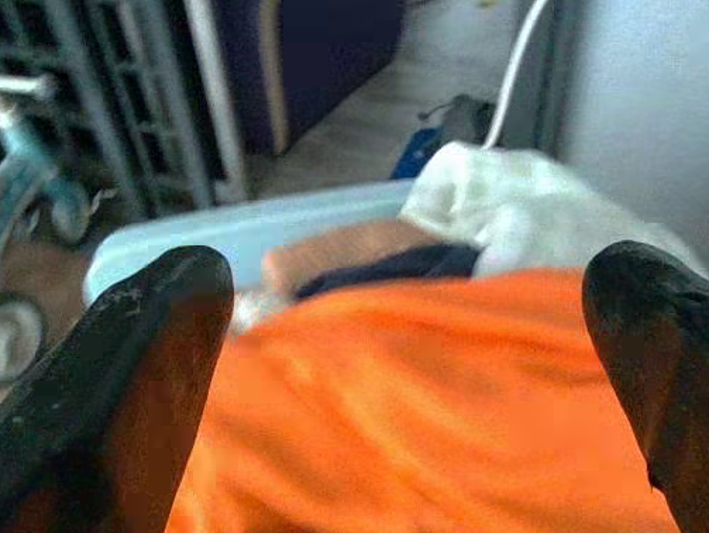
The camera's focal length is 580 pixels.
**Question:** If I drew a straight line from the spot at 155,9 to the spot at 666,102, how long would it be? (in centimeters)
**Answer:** 80.1 centimeters

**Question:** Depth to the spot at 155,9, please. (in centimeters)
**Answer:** 94.9 centimeters

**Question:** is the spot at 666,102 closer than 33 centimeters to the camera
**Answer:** no

